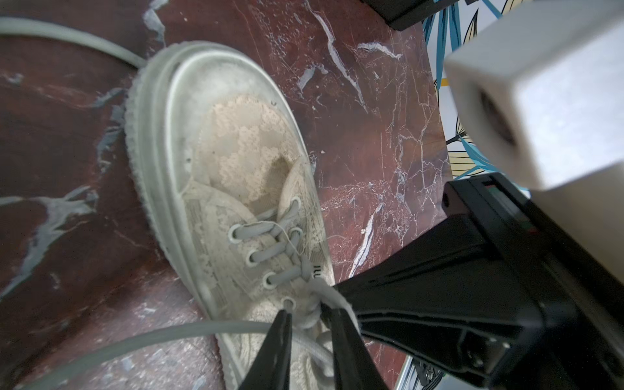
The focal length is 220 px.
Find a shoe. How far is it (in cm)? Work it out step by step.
Location: (219, 163)
Edges: (148, 216), (311, 173)
Apparent span = √((311 - 148)² + (216 - 173)²) = 169 px
Real span ≈ 9.0 cm
Distance = focal length · real span / apparent span = 220 · 9.0 / 169 = 11.7 cm
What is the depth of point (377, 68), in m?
0.296
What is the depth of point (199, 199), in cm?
9.6
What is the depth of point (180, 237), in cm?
9.6
